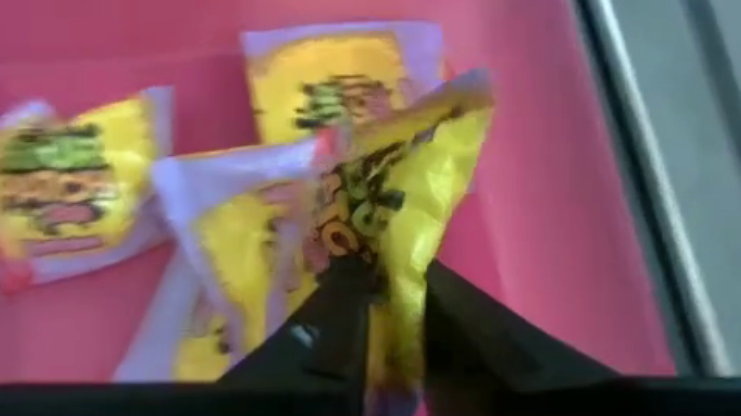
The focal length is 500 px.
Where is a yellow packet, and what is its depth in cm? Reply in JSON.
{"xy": [333, 73], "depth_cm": 19.8}
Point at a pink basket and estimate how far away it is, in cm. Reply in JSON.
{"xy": [65, 13], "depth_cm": 19.6}
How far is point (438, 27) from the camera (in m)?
0.21
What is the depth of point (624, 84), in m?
0.25
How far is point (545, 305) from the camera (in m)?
0.18
